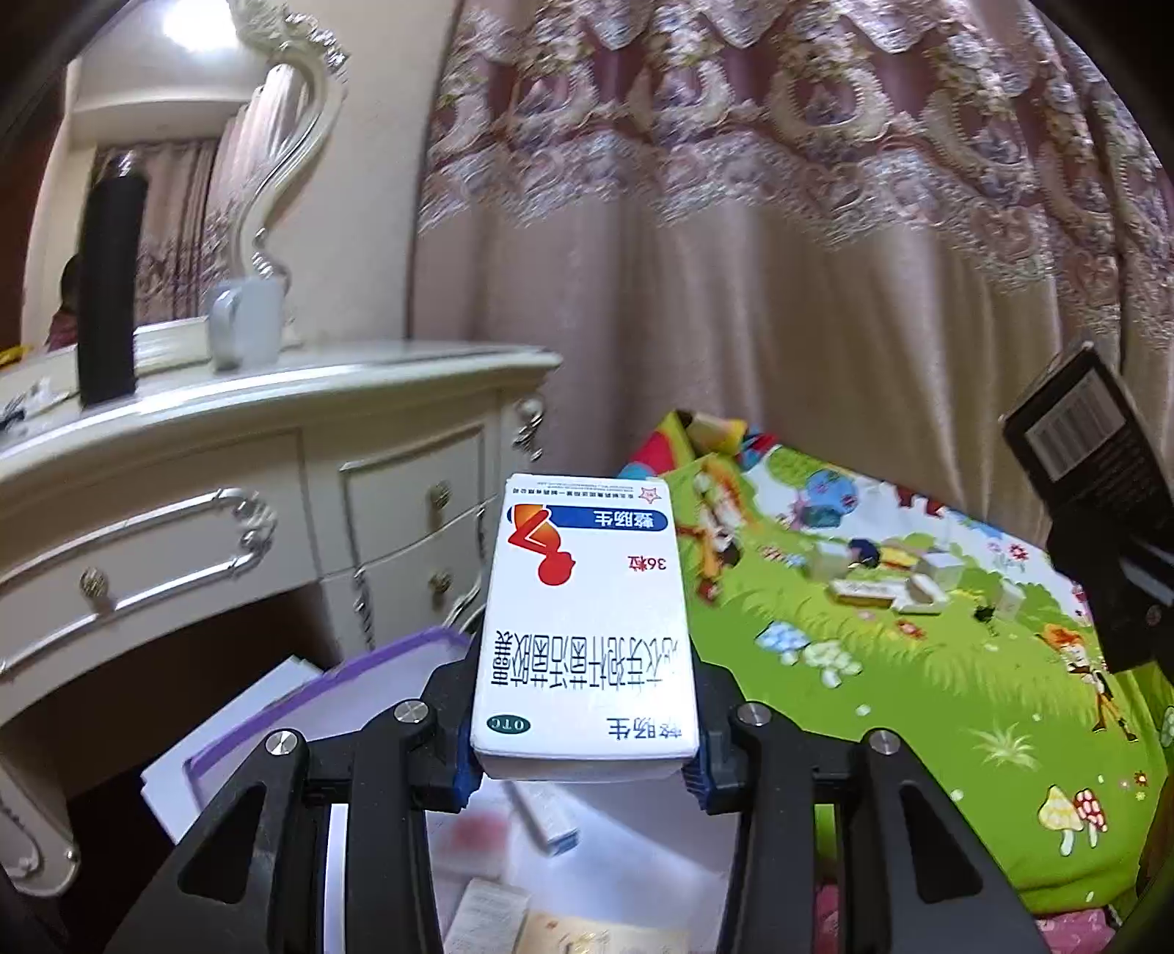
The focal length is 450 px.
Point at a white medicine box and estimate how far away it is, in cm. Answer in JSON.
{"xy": [585, 671], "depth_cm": 8.1}
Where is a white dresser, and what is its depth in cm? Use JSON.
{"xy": [352, 475], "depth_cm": 38.2}
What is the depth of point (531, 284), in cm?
68.9
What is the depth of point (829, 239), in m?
0.522
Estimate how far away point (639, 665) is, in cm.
8.2
